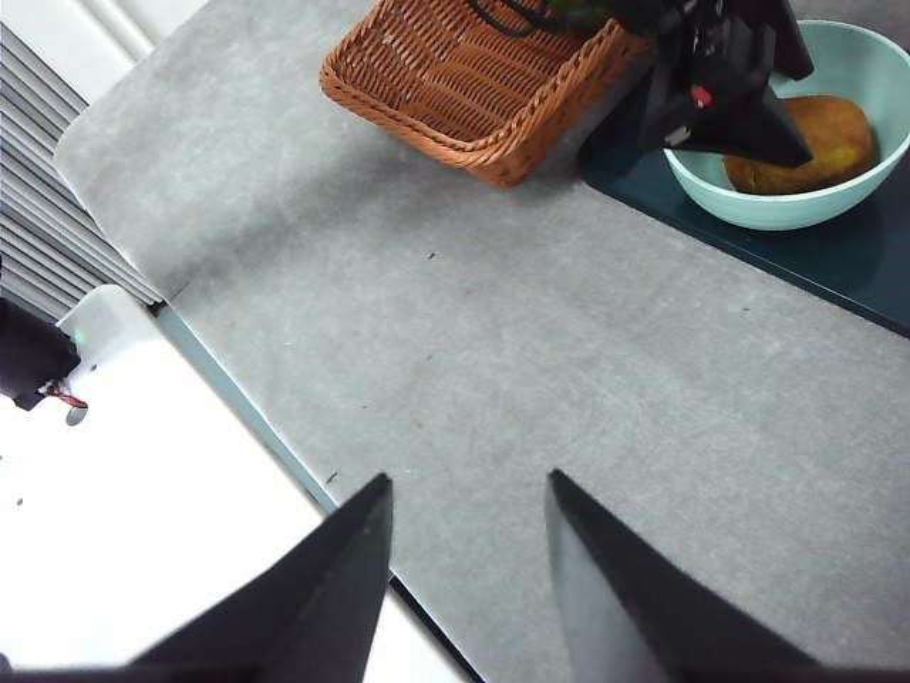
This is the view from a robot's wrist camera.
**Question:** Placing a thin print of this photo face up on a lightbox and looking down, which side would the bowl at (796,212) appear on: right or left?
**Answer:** right

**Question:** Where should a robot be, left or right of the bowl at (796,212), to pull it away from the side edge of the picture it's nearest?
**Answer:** left

